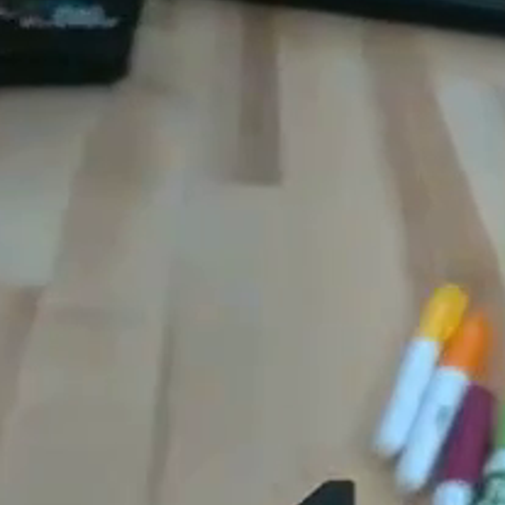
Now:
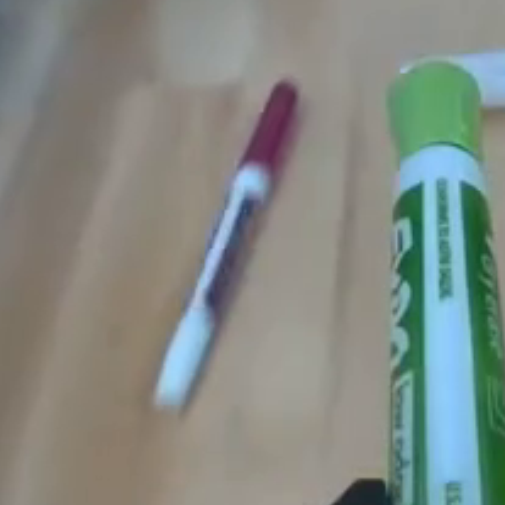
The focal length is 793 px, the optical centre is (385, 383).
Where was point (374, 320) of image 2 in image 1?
out of view
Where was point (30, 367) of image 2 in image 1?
out of view
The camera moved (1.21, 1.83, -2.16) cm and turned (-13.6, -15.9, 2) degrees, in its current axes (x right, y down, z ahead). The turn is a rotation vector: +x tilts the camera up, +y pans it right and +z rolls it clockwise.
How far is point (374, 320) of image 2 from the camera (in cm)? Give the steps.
Match in image 1: out of view, so can't triangulate
Depth by eye ≈ 24.3 cm
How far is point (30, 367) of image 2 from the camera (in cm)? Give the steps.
Match in image 1: out of view, so can't triangulate
Depth by eye ≈ 24.2 cm
